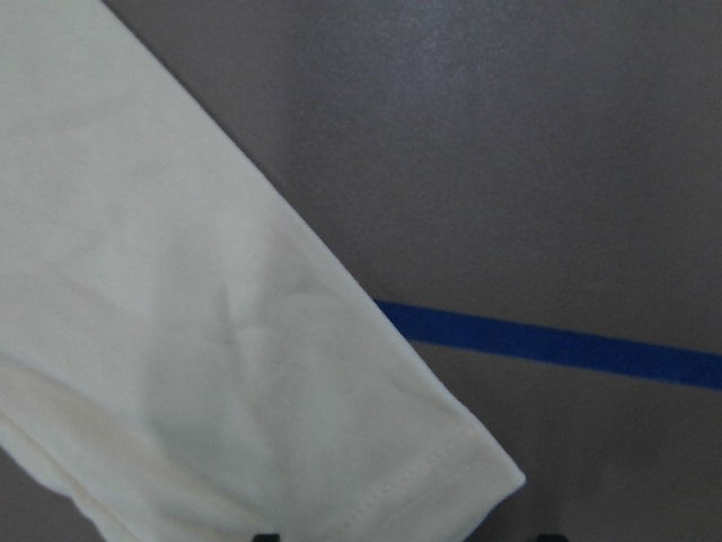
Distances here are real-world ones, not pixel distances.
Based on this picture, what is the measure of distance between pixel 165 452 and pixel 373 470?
61 millimetres

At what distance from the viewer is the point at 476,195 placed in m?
0.151

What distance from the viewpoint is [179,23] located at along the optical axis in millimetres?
153

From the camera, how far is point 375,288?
0.152 meters

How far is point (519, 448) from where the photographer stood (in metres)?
0.151

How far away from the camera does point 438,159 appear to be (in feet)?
0.496

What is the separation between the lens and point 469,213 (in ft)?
0.496

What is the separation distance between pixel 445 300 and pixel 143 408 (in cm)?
9.3

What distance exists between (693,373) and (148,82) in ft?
0.588

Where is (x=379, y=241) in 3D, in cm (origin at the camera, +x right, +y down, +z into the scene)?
(0.5, -0.8, 15.1)

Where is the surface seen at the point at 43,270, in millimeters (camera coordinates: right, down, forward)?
(-93, 0, 153)

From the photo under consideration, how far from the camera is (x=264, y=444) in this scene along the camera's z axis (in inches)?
5.97

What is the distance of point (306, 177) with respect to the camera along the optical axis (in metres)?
0.152

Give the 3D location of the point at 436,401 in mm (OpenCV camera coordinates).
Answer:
(21, 38, 150)

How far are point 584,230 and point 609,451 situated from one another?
0.210ft

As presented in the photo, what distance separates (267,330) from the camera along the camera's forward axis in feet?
0.497

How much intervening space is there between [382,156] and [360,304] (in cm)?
4.3

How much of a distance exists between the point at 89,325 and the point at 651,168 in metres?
0.169
